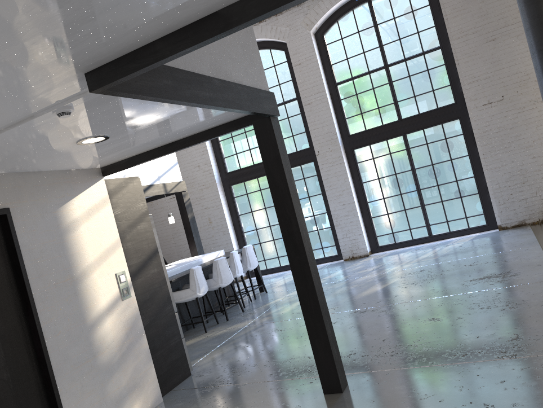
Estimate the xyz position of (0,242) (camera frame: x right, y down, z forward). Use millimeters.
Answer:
(-1999, 286, 3651)

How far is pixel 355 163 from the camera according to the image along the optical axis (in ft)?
34.2

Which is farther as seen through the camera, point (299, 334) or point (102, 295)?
point (299, 334)

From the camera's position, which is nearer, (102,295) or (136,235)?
(102,295)

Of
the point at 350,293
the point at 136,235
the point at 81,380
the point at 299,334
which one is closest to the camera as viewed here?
the point at 81,380

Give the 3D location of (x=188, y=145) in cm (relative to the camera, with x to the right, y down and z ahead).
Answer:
(-71, -50, 429)

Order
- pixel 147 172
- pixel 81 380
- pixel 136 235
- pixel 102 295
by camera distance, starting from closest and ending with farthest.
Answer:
pixel 81 380, pixel 102 295, pixel 136 235, pixel 147 172

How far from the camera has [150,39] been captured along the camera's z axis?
6.42ft

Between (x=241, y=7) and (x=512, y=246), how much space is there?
6996 mm

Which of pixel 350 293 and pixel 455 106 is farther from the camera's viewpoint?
pixel 455 106

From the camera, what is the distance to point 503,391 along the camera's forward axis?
127 inches

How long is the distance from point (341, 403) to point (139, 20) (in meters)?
2.99

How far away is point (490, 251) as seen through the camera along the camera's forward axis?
7.62m

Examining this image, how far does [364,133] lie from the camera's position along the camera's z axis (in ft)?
33.8

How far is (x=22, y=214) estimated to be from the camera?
3.81 meters

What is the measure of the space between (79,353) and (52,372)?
12.1 inches

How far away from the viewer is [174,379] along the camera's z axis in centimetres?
503

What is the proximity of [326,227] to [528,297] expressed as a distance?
607 centimetres

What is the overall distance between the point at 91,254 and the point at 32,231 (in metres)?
0.61

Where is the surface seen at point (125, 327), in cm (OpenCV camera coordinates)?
(-132, 112, 449)

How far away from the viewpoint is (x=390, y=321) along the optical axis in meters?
5.35

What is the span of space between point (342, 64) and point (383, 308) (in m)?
6.07

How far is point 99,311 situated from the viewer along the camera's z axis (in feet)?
14.0
